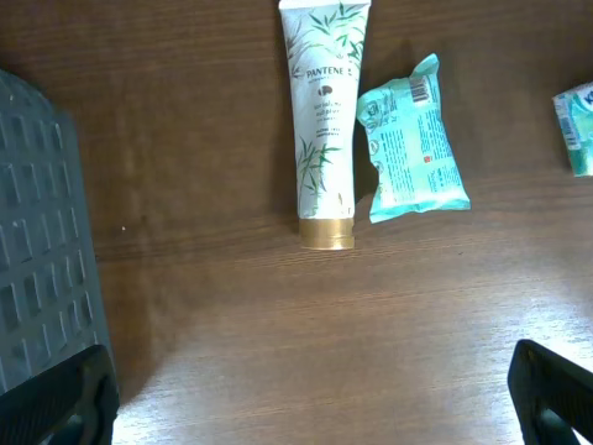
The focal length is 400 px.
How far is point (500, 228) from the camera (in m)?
0.378
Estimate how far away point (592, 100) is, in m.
0.326
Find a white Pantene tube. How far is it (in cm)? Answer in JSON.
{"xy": [323, 22], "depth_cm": 32.7}
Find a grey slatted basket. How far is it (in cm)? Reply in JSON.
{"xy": [10, 300], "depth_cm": 24.2}
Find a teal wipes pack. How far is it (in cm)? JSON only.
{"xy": [419, 187], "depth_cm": 33.4}
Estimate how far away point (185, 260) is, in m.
0.382
